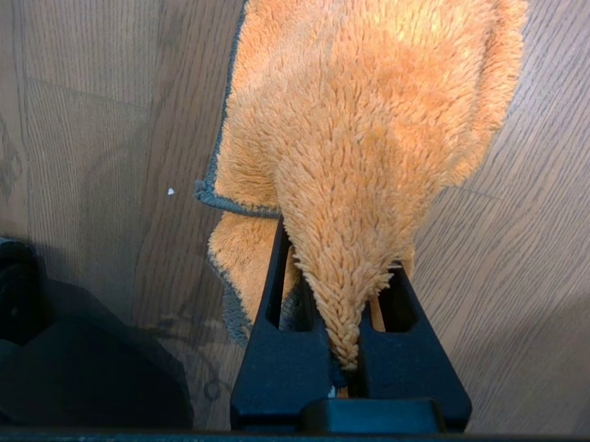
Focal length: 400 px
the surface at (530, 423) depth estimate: 0.552 metres
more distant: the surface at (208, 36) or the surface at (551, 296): The surface at (551, 296)
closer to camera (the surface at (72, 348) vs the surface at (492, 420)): The surface at (72, 348)
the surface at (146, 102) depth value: 0.387 metres
